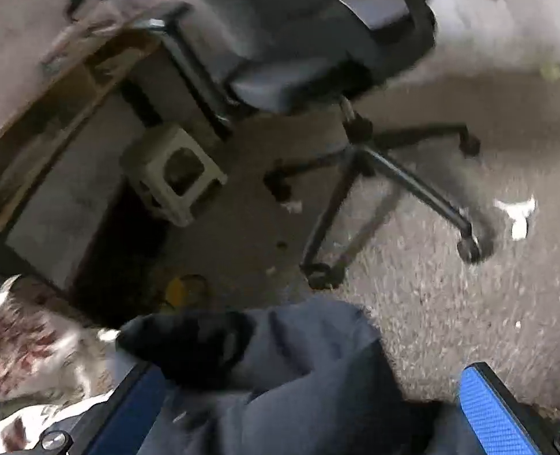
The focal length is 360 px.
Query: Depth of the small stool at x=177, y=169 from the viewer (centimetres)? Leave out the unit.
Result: 120.6
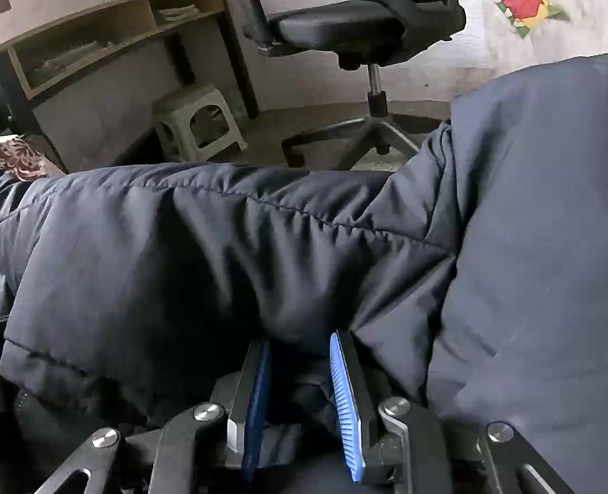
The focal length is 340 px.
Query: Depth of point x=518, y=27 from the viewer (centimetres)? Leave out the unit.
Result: 94.9
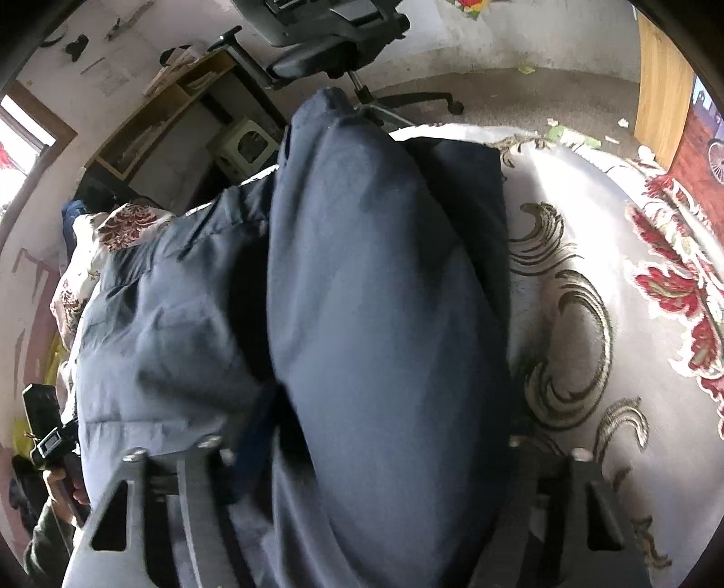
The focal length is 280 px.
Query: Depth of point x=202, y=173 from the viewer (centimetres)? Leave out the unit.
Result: 120.2
